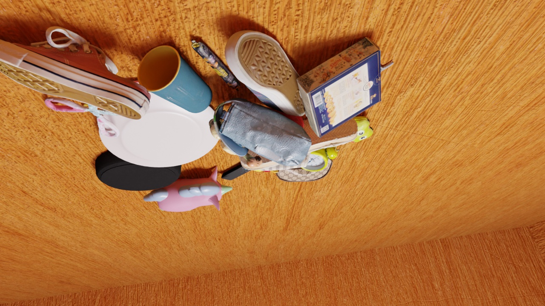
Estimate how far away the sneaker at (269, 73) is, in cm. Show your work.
Edge pixels: (229, 38), (304, 114)
Physical size across the view ≈ 18.5 cm
Size in pixels = √((304 − 229)² + (114 − 38)²) = 107 px
Focal length ≈ 390 px
Distance = focal length × physical size ÷ size in pixels = 390 × 18.5 ÷ 107 = 67.4 cm
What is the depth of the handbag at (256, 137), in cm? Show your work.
Edge pixels: (213, 117), (309, 148)
Physical size across the view ≈ 19.1 cm
Size in pixels = √((309 − 213)² + (148 − 117)²) = 101 px
Distance = focal length × physical size ÷ size in pixels = 390 × 19.1 ÷ 101 = 73.8 cm
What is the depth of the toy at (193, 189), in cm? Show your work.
Edge pixels: (143, 199), (217, 173)
Physical size across the view ≈ 21.6 cm
Size in pixels = √((217 − 143)² + (199 − 173)²) = 78 px
Distance = focal length × physical size ÷ size in pixels = 390 × 21.6 ÷ 78 = 108.0 cm
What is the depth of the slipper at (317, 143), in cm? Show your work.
Edge pixels: (253, 170), (353, 118)
Physical size across the view ≈ 25.1 cm
Size in pixels = √((353 − 253)² + (170 − 118)²) = 113 px
Distance = focal length × physical size ÷ size in pixels = 390 × 25.1 ÷ 113 = 86.6 cm
